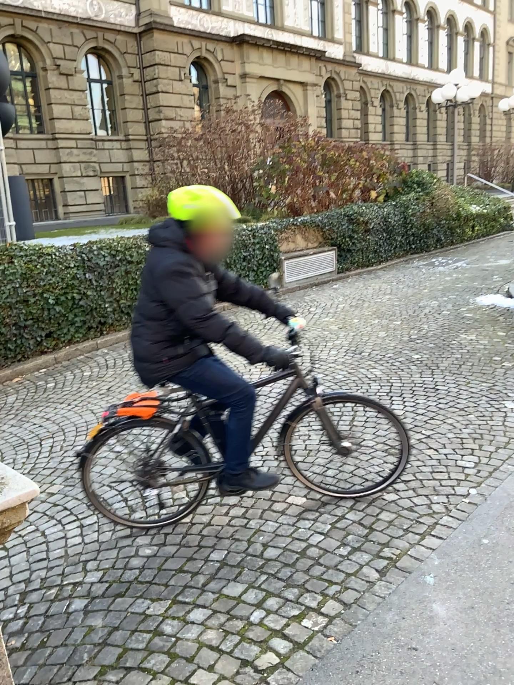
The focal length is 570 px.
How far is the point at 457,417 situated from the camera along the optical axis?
4301 millimetres

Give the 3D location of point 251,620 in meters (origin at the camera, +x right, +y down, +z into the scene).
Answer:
(-0.02, 1.16, 2.31)

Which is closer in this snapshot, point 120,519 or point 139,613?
point 139,613

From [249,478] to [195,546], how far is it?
1.43 feet

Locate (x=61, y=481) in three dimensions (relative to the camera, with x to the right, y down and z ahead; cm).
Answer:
(-136, 103, 398)

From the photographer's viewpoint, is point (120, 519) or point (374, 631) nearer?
point (374, 631)

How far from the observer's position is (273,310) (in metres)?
3.03

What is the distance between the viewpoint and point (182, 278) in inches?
98.3

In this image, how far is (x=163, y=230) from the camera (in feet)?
8.27

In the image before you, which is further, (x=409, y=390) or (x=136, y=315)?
(x=409, y=390)

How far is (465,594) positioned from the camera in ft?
7.82

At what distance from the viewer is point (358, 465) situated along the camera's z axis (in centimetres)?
365

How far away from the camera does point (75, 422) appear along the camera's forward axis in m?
4.90

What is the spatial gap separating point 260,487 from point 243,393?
0.54 m

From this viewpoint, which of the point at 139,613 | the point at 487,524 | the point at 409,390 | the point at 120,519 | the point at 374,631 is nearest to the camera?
the point at 374,631

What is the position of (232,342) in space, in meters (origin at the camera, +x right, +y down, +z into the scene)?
(-0.10, 0.03, 2.57)

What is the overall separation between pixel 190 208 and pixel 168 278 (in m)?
0.31

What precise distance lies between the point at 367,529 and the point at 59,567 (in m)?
1.58

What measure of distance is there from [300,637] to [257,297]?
1.64 metres

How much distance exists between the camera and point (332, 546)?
2.79 metres

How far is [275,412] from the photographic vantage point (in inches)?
119

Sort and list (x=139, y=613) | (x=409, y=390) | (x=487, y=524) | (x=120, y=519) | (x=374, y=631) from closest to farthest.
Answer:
(x=374, y=631), (x=139, y=613), (x=487, y=524), (x=120, y=519), (x=409, y=390)

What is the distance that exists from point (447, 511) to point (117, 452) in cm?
221
